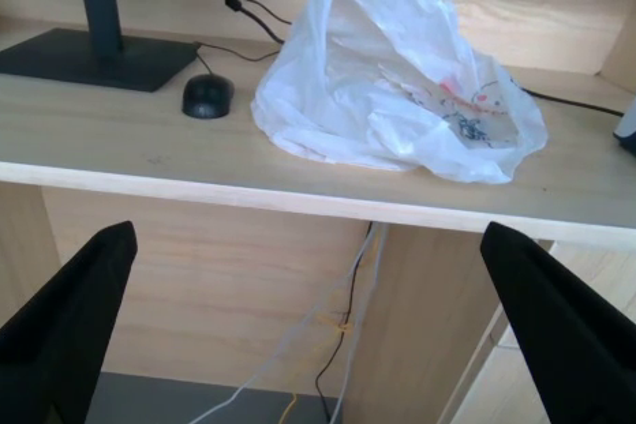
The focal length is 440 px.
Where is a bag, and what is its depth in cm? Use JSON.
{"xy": [381, 96], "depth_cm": 34.7}
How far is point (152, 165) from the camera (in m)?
0.391
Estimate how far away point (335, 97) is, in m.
0.379
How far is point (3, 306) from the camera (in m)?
0.850
